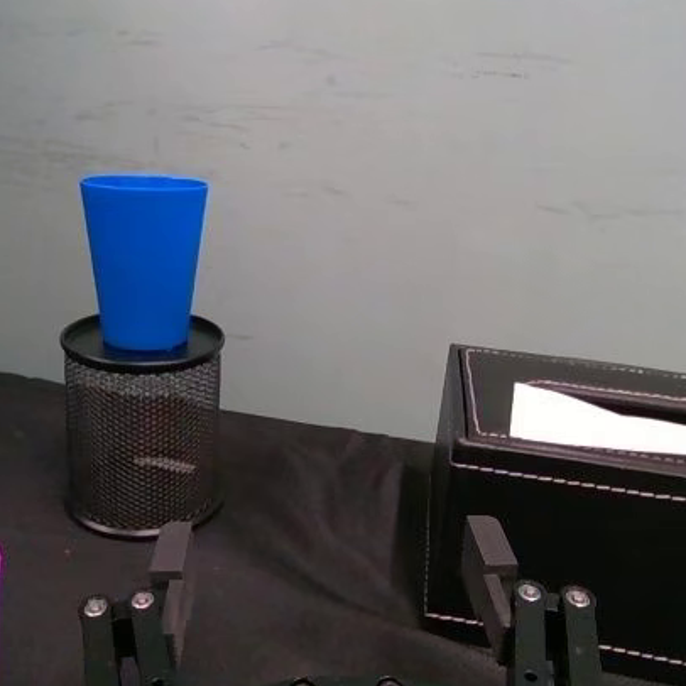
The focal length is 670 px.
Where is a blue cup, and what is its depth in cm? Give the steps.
Location: (142, 220)
Opposite edges: (93, 262), (196, 262)
Size in the image = 196 - 93 = 103 px
True size ≈ 4.9 cm
Distance from the camera = focal length × true size / size in the image = 670 × 4.9 / 103 = 31.9 cm
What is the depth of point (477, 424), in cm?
26.9
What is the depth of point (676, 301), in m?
0.686
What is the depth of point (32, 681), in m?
0.251
